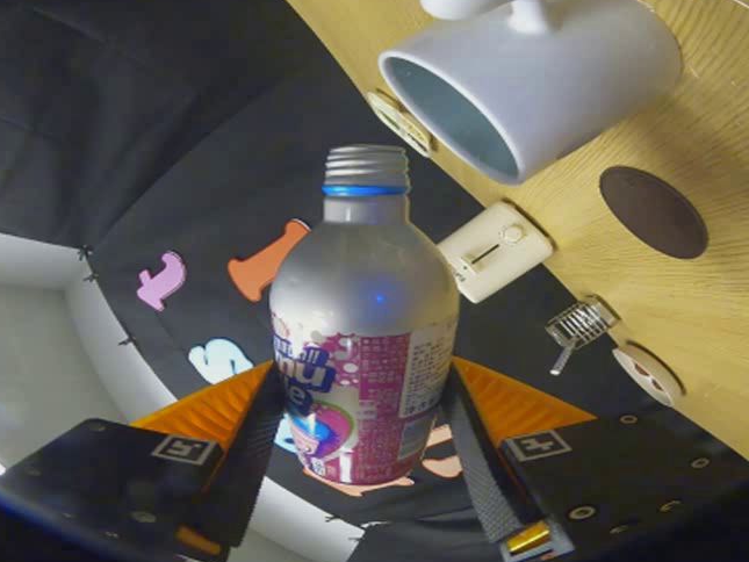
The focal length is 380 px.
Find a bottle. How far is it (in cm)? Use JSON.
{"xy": [364, 293], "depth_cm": 10.0}
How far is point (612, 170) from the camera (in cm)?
19.8
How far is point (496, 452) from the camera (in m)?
0.074
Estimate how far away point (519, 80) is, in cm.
8.8
